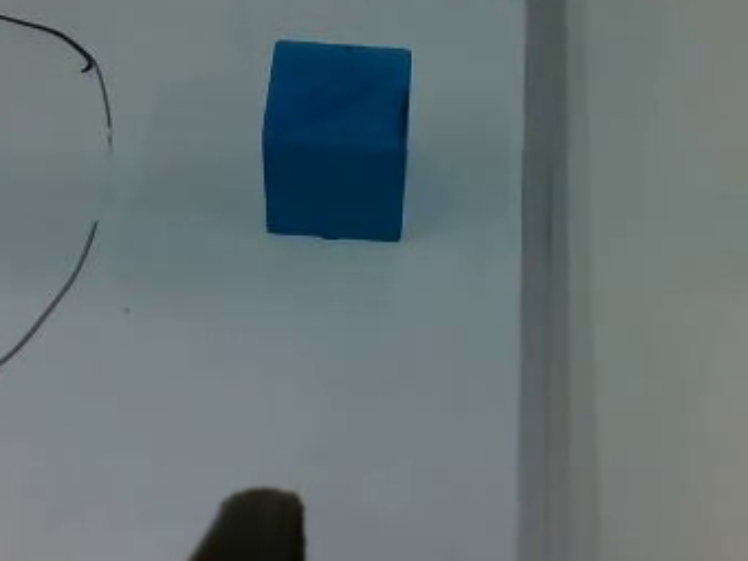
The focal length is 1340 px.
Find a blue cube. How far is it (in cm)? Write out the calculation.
Pixel: (342, 97)
Endpoints: (328, 236), (342, 45)
Span in pixels = √((342 - 328)² + (236 - 45)²) = 192 px
True span ≈ 6.8 cm
Depth = focal length · true span / span in pixels = 1340 · 6.8 / 192 = 47.5 cm
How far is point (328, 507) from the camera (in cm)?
40.7
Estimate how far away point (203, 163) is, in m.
0.50
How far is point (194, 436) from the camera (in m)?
0.42
